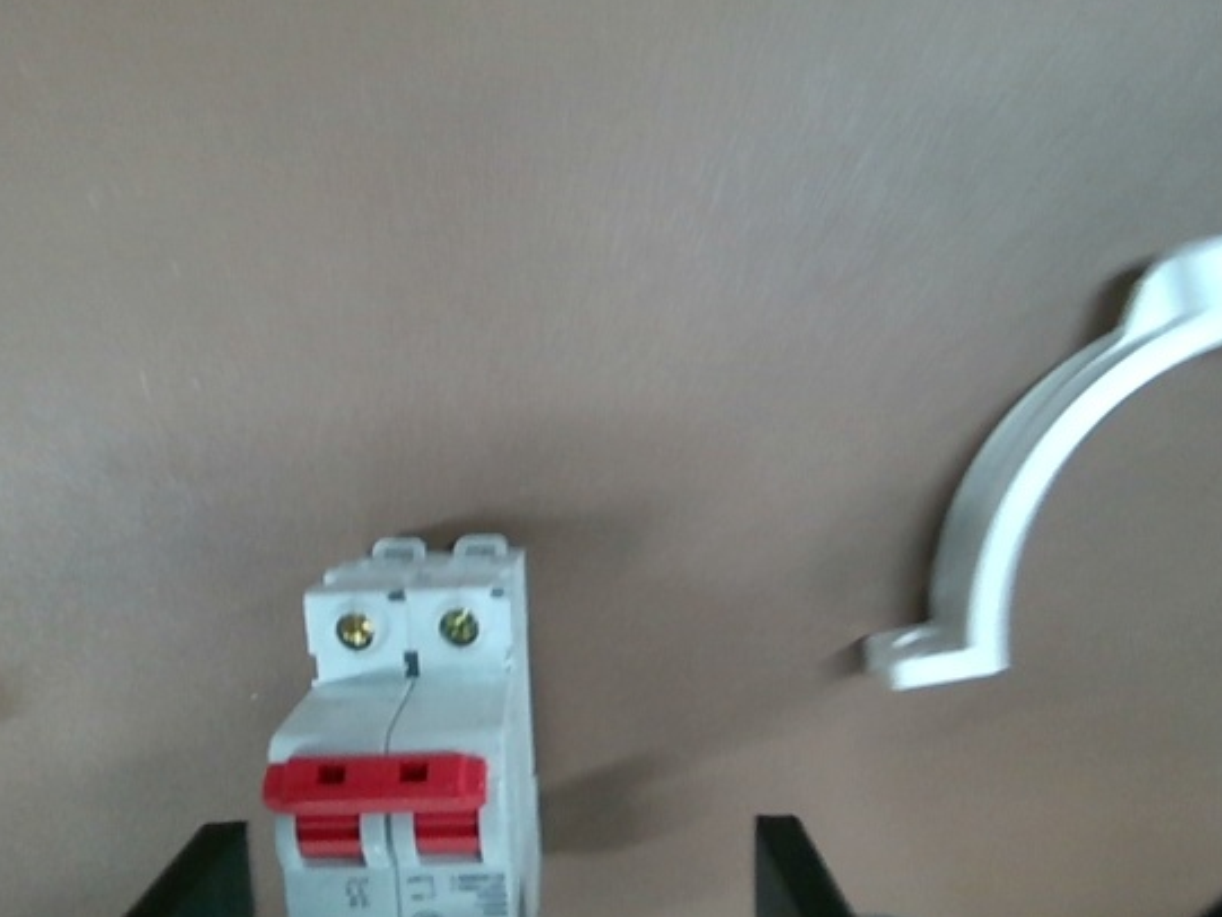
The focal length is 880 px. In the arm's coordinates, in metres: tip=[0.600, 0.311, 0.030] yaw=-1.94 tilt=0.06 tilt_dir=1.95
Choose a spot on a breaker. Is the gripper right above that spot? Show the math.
Breaker: at (403, 764)
Going straight down, the gripper lands at: (503, 836)
Gap right in the picture ≈ -0.010 m
Gap up in the picture ≈ 0.029 m
Picture right, in the arm's axes = (cos(yaw), sin(yaw)) = (cos(-1.94), sin(-1.94)) = (-0.361, -0.933)
Picture up, in the arm's axes = (-sin(yaw), cos(yaw)) = (0.933, -0.361)
Move = gap right × picture right + gap up × picture up = -0.010 × (-0.361, -0.933) + 0.029 × (0.933, -0.361) = (0.031, -0.001) m
New position = tip + move = (0.600, 0.311) + (0.031, -0.001) = (0.631, 0.310) m
Length of the move = √(0.031² + (-0.001)²) = 0.031 m
Lined up (within 0.02 m)? 0.031 ≥ 0.02, so no
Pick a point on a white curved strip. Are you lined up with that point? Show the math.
White curved strip: at (1205, 299)
Going straight down, the gripper lands at: (503, 836)
Gap right in the picture ≈ 0.135 m
Gap up in the picture ≈ 0.098 m
Picture right, in the arm's axes = (cos(yaw), sin(yaw)) = (cos(-1.94), sin(-1.94)) = (-0.361, -0.933)
Picture up, in the arm's axes = (-sin(yaw), cos(yaw)) = (0.933, -0.361)
Move = gap right × picture right + gap up × picture up = 0.135 × (-0.361, -0.933) + 0.098 × (0.933, -0.361) = (0.043, -0.161) m
New position = tip + move = (0.600, 0.311) + (0.043, -0.161) = (0.643, 0.150) m
Length of the move = √(0.043² + (-0.161)²) = 0.167 m
Lined up (within 0.02 m)? 0.167 ≥ 0.02, so no
